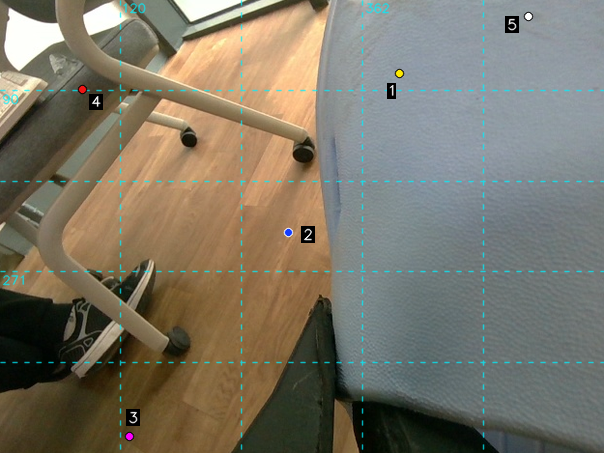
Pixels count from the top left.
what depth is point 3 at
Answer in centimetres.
Around 75.3 cm.
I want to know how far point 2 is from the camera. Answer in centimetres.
Somewhere near 79.3 cm.
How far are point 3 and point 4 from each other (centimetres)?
I get 64.7 cm.
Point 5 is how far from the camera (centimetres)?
It's 6.4 cm away.
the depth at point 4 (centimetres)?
Point 4 sits about 50.6 cm away.
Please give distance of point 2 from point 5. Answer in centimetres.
Around 73.4 cm.
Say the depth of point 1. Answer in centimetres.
I'd estimate 7.1 cm.
